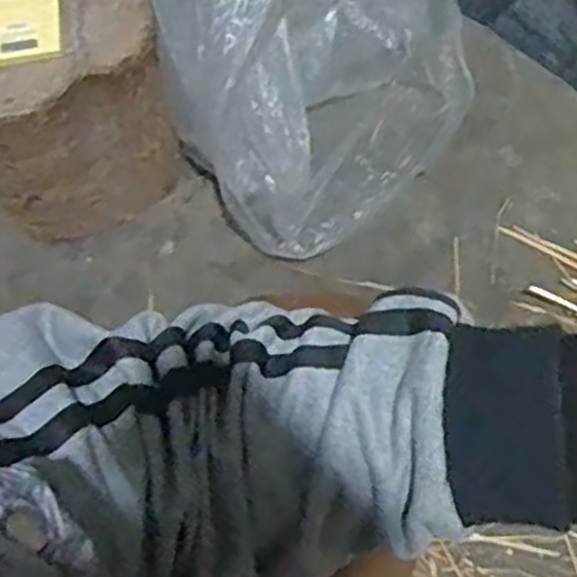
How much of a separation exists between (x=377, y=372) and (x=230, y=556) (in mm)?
97

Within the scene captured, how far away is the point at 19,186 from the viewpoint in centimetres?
83.5

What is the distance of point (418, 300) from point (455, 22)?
82.7 cm

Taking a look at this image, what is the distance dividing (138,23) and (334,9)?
0.257 meters

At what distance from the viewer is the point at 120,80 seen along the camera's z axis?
75.7 centimetres

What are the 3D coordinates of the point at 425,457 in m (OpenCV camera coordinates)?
(0.049, 0.059, 0.290)

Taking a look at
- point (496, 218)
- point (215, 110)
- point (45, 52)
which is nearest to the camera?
point (45, 52)

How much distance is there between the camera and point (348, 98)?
957 mm

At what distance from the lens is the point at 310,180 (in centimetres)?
93.7

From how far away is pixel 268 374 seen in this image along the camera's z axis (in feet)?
1.060

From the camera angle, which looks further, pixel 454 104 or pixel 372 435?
pixel 454 104

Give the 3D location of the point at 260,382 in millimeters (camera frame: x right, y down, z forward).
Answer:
(-10, 36, 321)

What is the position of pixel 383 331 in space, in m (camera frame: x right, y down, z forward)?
(0.037, 0.016, 0.310)

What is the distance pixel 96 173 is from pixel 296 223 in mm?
228

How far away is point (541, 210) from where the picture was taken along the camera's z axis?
3.089 ft

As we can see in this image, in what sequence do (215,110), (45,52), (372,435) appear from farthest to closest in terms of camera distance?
(215,110) → (45,52) → (372,435)

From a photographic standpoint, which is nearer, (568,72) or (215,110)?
(215,110)

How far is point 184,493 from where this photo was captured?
315 millimetres

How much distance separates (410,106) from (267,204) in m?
0.238

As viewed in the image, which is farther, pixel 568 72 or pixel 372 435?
pixel 568 72

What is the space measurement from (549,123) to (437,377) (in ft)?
2.622

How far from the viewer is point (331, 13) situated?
3.015 feet

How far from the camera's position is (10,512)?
0.689 ft
